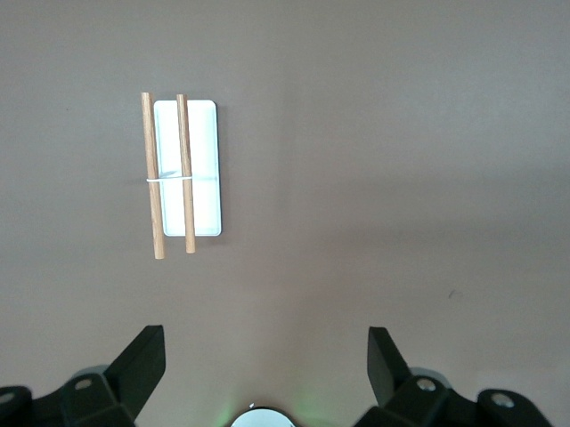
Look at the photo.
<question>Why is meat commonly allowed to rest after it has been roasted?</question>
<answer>Resting allows the meat to retain more of its juices when it is carved.</answer>
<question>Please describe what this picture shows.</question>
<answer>The picture shows a plain greyish surface bearing a white rectangular item with two wooden rods, while two black gripper fingers and part of a pale rounded object appear along the bottom edge.</answer>
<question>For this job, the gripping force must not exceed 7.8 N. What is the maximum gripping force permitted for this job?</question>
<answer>7.8 N</answer>
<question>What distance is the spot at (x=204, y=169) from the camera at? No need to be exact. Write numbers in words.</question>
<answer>sixty-one centimetres</answer>
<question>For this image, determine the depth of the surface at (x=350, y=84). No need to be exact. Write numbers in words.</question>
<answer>fifty-nine centimetres</answer>
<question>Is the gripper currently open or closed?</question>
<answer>The gripper is open, as its two fingers are widely separated.</answer>
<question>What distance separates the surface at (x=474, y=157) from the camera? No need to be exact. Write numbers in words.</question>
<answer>sixty-two centimetres</answer>
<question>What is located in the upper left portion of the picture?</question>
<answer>It is a white rectangular object with rounded corners, with two light brown wooden rods lying lengthwise along it and a thin white strip across them.</answer>
